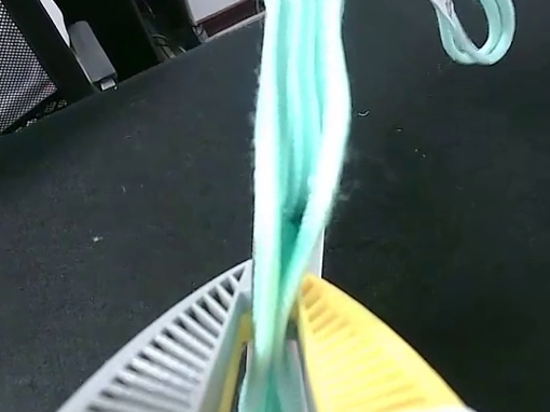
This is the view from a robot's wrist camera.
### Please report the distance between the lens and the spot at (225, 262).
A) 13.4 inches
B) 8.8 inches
A) 13.4 inches

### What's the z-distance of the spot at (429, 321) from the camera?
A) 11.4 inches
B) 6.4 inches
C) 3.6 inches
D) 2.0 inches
A) 11.4 inches

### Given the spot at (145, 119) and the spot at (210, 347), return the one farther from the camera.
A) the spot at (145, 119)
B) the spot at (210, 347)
A) the spot at (145, 119)

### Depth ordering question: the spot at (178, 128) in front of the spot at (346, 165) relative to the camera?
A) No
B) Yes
A) No

